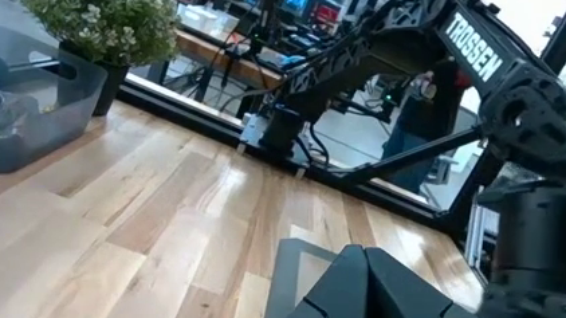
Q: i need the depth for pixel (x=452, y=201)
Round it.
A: About 33 inches.
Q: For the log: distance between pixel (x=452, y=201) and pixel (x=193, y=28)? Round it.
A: My estimate is 62 inches.
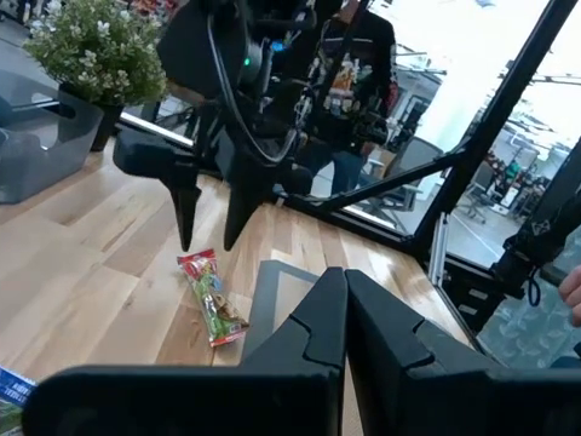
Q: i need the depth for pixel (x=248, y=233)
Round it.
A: About 23 inches.
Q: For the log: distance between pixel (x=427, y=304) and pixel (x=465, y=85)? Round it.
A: My estimate is 135 inches.
